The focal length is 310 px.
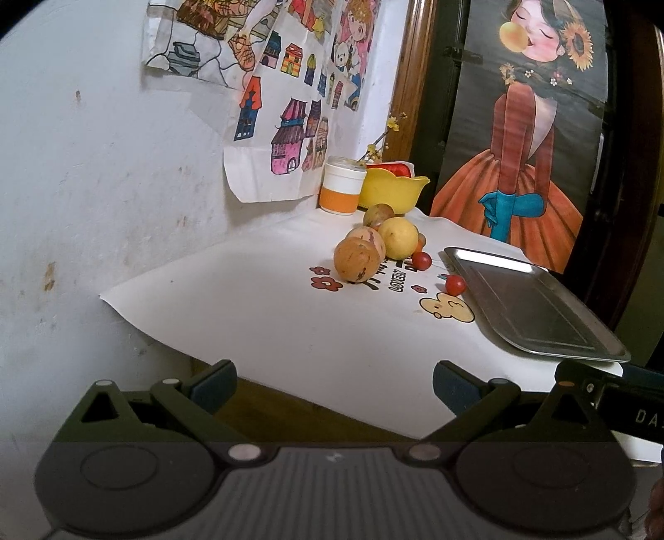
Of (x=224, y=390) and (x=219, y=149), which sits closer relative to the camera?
(x=224, y=390)

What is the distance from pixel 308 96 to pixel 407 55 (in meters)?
0.510

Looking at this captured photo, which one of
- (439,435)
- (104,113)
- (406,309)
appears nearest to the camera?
(439,435)

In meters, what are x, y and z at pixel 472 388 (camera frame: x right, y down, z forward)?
(0.051, 0.037, 0.103)

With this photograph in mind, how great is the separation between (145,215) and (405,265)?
307mm

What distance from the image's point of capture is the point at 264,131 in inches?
13.48

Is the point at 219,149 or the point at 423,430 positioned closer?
the point at 423,430

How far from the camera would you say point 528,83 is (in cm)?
73.8

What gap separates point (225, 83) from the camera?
24.7cm

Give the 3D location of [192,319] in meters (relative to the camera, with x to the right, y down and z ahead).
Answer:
(-0.098, 0.021, 0.196)

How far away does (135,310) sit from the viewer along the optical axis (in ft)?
0.604

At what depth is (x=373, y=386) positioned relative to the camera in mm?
176

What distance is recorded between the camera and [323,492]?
0.048 m

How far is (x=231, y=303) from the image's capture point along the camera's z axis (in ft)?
0.744

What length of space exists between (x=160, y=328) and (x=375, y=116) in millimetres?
800

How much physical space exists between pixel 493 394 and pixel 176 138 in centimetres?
28.7

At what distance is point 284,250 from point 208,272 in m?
0.113

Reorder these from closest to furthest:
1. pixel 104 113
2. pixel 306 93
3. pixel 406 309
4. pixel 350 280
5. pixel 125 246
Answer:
pixel 104 113 < pixel 125 246 < pixel 406 309 < pixel 350 280 < pixel 306 93

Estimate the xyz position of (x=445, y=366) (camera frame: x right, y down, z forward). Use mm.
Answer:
(49, 35, 127)

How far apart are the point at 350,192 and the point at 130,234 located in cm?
44.5

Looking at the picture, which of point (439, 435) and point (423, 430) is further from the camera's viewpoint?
point (423, 430)

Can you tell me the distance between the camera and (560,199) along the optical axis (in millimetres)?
868

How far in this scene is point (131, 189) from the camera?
0.196m
